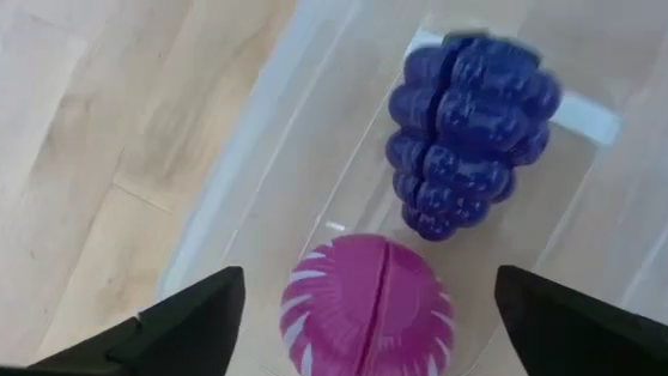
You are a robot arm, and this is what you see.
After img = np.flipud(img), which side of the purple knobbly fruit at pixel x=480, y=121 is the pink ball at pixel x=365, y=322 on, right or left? left
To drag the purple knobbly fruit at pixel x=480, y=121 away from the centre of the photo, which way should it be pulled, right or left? right
